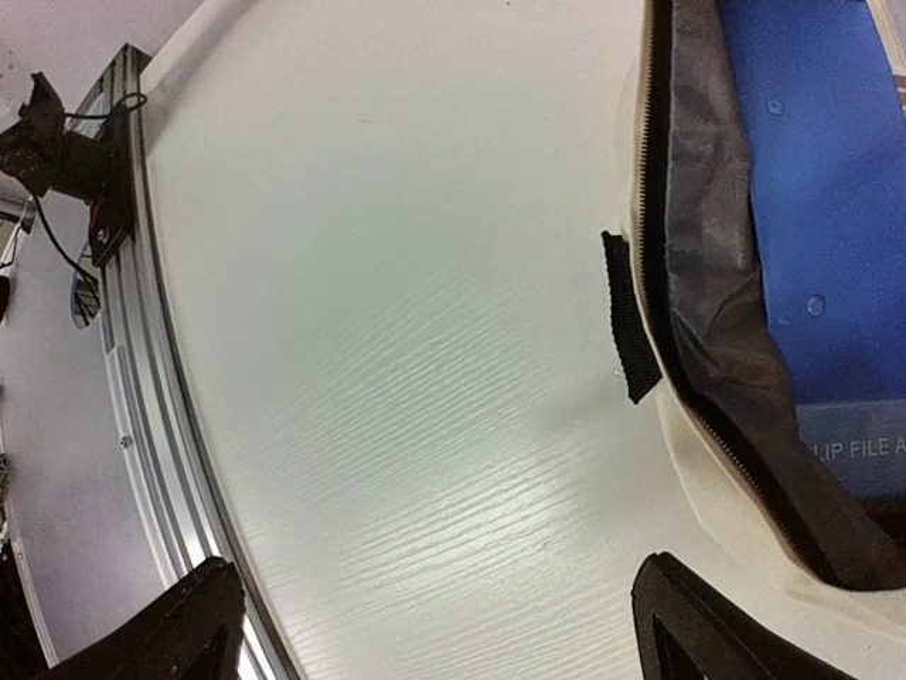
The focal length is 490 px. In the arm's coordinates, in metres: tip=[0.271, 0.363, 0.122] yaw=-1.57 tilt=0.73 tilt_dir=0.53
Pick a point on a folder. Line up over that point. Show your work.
Folder: at (814, 213)
Going straight down, the gripper lands at: (562, 493)
Offset right in the picture ≈ 0.116 m
Offset up in the picture ≈ 0.108 m
Picture right, in the arm's axes = (cos(yaw), sin(yaw)) = (cos(-1.57), sin(-1.57)) = (0.001, -1.000)
Picture up, in the arm's axes = (-sin(yaw), cos(yaw)) = (1.000, 0.001)
Move = offset right × picture right + offset up × picture up = 0.116 × (0.001, -1.000) + 0.108 × (1.000, 0.001) = (0.108, -0.116) m
Goal = tip + move = (0.271, 0.363) + (0.108, -0.116) = (0.379, 0.247) m
Distance to move = √(0.108² + (-0.116)²) = 0.158 m
Lined up before the move (within 0.02 m)? 0.158 ≥ 0.02, so no
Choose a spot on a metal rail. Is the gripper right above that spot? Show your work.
Metal rail: at (135, 284)
Going straight down, the gripper lands at: (562, 493)
Offset right in the picture ≈ -0.340 m
Offset up in the picture ≈ 0.139 m
Picture right, in the arm's axes = (cos(yaw), sin(yaw)) = (cos(-1.57), sin(-1.57)) = (0.001, -1.000)
Picture up, in the arm's axes = (-sin(yaw), cos(yaw)) = (1.000, 0.001)
Move = offset right × picture right + offset up × picture up = -0.340 × (0.001, -1.000) + 0.139 × (1.000, 0.001) = (0.139, 0.340) m
Goal = tip + move = (0.271, 0.363) + (0.139, 0.340) = (0.410, 0.703) m
Distance to move = √(0.139² + 0.340²) = 0.367 m
Lined up (within 0.02 m)? 0.367 ≥ 0.02, so no
